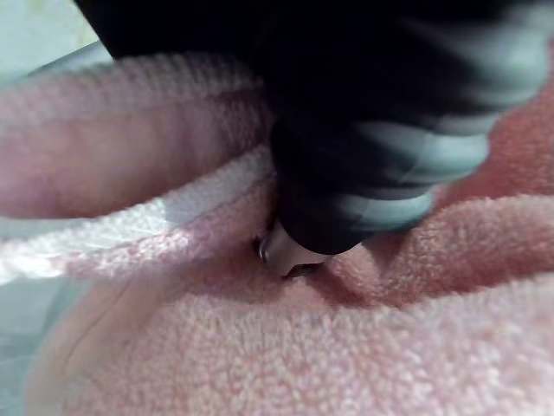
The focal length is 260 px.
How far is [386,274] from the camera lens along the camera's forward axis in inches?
3.12

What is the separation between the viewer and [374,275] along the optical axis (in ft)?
0.265

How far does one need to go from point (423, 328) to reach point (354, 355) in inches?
0.77

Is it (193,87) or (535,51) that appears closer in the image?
(535,51)

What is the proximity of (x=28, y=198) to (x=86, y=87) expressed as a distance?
42 mm

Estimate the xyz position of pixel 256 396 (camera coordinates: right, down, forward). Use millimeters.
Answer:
(-7, 50, 73)

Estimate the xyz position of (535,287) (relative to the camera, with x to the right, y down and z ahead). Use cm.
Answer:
(6.3, 1.7, 6.4)

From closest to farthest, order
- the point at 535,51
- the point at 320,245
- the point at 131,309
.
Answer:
the point at 535,51 < the point at 320,245 < the point at 131,309

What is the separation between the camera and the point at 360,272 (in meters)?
0.082

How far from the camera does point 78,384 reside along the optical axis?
0.093 metres

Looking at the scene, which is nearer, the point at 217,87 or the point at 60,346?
the point at 217,87

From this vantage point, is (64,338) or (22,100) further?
(64,338)

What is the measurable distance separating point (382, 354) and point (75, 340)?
0.119m

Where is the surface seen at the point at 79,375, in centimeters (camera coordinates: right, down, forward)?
(-7.5, 5.8, 9.5)

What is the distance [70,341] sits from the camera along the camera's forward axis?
0.110 m

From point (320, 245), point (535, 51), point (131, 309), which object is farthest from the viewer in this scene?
point (131, 309)

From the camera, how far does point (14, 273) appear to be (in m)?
0.077

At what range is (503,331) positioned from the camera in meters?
0.061

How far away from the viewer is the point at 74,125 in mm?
83

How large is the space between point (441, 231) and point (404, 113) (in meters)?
0.041

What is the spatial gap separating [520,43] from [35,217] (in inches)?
5.26

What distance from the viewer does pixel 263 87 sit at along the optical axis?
0.075 metres

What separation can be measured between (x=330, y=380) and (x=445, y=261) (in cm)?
4.5
